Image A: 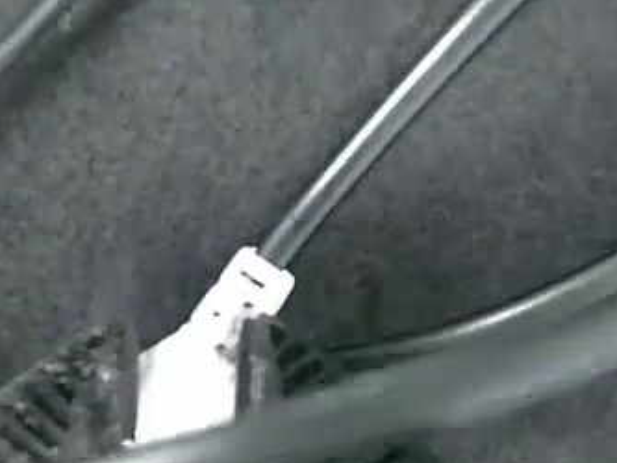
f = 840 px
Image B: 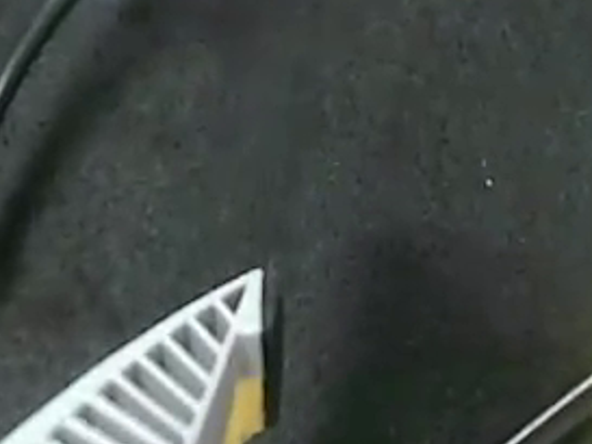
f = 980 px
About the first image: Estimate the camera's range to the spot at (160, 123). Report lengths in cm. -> 11.7 cm.
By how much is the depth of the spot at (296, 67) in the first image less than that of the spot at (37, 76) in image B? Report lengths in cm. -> 3.6 cm.
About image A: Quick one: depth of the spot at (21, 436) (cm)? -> 10.2 cm.
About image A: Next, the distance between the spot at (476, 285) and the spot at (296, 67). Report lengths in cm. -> 4.5 cm.
